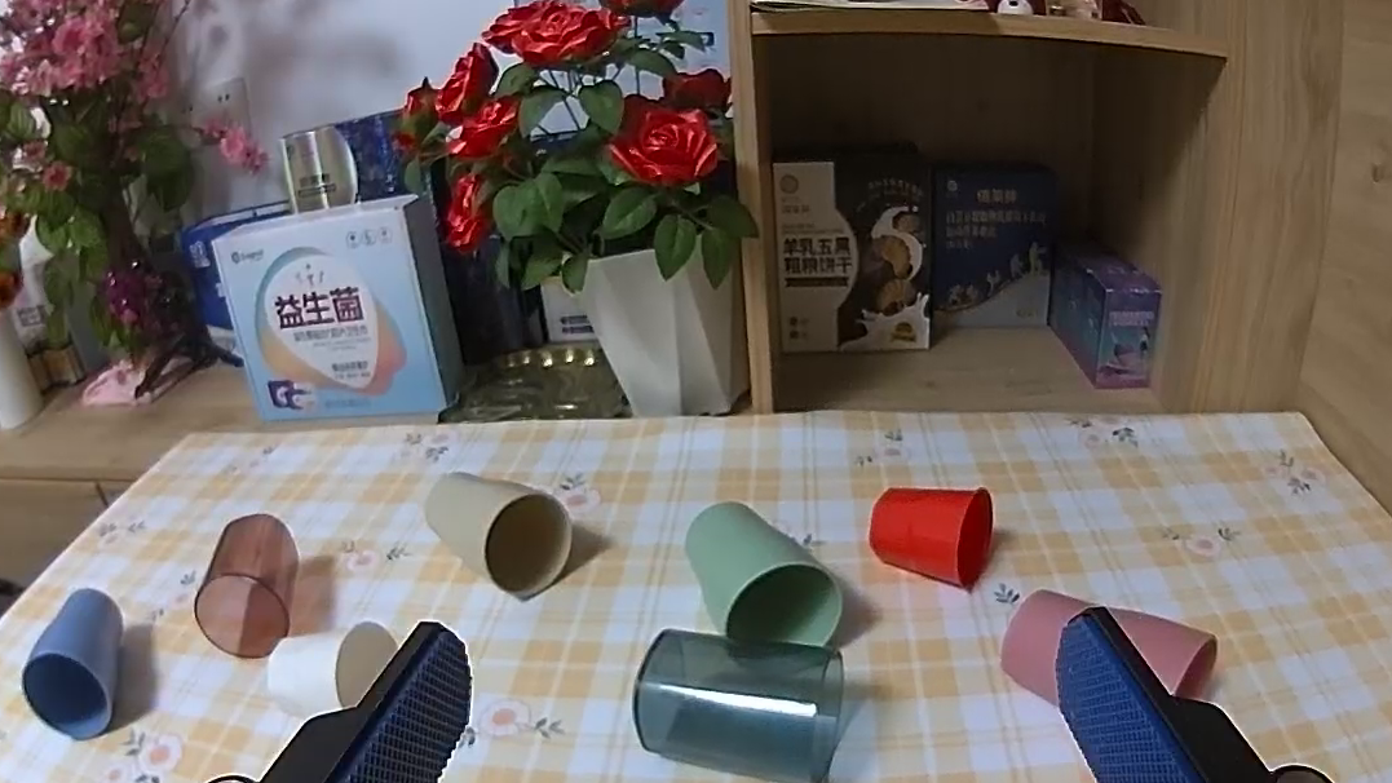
In image coordinates where x increases rightward, what sign, positive or negative, does the horizontal displacement from the red cup at 937,534 to the blue cup at 83,627 have? -> Negative
With pixel rows counted downward from the top edge, which has the larger row number, the boxed product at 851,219 or the red cup at 937,534? -> The red cup
To carry something from the blue cup at 83,627 over to the boxed product, which direction in the camera image does the arm travel, right or left? -> Right
Is the red cup at 937,534 neither left of the centre nor in the exact middle of the photo? -> Yes
